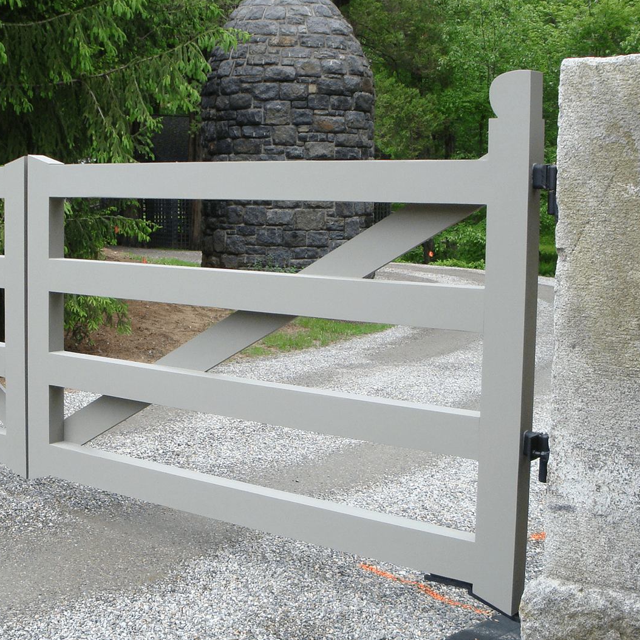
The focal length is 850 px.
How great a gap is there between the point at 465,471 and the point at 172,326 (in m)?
5.30

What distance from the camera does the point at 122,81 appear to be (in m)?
7.53

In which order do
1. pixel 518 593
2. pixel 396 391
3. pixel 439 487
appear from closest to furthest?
pixel 518 593 < pixel 439 487 < pixel 396 391

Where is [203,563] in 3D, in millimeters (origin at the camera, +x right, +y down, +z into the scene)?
(-443, 922, 3223)

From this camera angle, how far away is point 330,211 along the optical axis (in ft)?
42.5

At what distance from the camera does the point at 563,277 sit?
2.23 metres

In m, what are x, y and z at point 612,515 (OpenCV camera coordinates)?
(0.75, 0.50, 2.20)

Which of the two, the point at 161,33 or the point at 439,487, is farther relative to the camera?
the point at 161,33

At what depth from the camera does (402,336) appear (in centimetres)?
968

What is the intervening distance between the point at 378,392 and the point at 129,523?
315 cm

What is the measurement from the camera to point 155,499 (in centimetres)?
332

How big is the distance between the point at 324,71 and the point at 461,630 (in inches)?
439

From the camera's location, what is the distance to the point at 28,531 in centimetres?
351

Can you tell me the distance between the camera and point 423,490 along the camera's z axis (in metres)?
4.14

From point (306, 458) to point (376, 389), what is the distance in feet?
6.77

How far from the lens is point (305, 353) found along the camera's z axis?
8355mm

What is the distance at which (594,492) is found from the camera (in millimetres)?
2218

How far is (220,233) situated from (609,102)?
1137 cm

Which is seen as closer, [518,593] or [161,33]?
[518,593]

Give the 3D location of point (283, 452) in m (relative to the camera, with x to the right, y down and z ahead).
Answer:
(-0.20, 0.74, 4.73)

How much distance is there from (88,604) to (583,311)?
6.18ft

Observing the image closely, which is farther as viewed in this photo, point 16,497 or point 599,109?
point 16,497

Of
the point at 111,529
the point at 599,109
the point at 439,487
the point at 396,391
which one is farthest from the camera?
the point at 396,391
